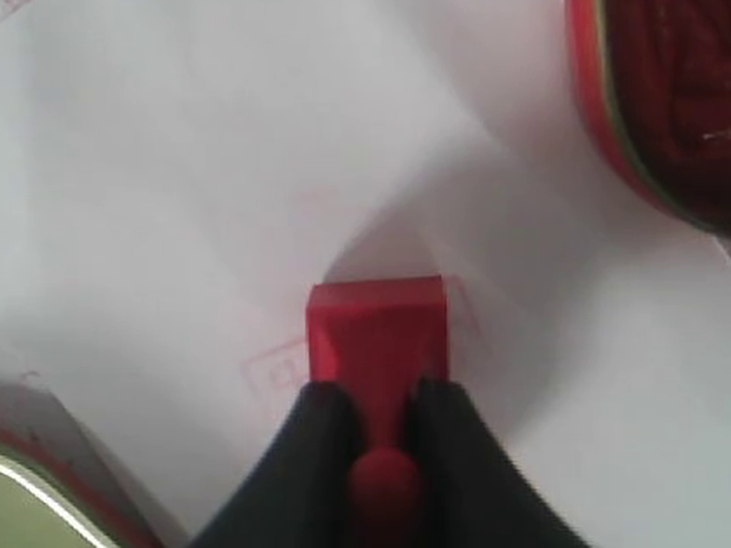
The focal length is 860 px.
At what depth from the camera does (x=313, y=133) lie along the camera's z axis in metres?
0.118

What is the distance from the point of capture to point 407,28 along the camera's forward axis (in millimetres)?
114

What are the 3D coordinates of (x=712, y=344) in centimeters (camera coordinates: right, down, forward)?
(5.1, 1.0, 12.7)

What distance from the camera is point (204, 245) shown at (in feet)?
0.399

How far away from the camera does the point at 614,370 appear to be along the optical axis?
0.128 metres

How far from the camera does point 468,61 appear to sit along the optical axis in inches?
4.55

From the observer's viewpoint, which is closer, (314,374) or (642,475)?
(314,374)

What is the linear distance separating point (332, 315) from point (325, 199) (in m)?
0.018

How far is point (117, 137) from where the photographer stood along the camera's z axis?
4.61 inches

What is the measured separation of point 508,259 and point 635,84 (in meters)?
0.030

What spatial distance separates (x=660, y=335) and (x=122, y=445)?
0.081 m

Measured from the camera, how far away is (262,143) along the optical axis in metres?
0.118

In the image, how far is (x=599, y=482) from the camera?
133 mm

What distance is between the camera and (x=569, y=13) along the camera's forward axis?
0.374 ft

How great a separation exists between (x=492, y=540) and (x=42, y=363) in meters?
0.075

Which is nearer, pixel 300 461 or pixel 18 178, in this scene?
pixel 300 461

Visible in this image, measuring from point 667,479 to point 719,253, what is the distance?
35 mm

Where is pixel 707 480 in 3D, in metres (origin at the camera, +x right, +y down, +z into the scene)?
(0.052, 0.031, 0.133)

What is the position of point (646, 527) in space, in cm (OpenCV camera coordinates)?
(4.3, 3.9, 13.5)

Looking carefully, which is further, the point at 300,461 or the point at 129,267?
the point at 129,267

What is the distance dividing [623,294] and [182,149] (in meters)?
0.066
